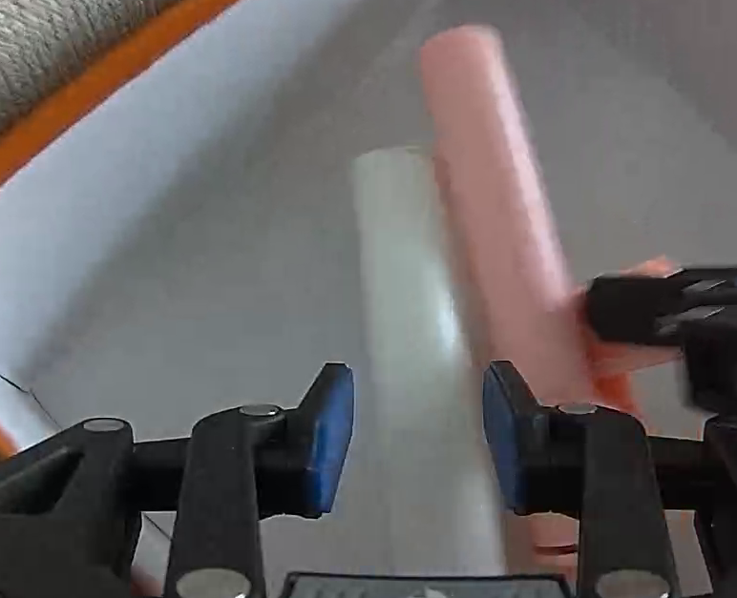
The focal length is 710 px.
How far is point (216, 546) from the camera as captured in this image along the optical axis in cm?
7.4

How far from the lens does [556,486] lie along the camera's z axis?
97 mm

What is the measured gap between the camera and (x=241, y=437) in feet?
0.310

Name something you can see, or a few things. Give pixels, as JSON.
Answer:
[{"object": "smooth white plastic cylinder", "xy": [407, 261]}]

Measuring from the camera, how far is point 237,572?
2.78 inches

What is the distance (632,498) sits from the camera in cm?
7.8

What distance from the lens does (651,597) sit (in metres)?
0.064
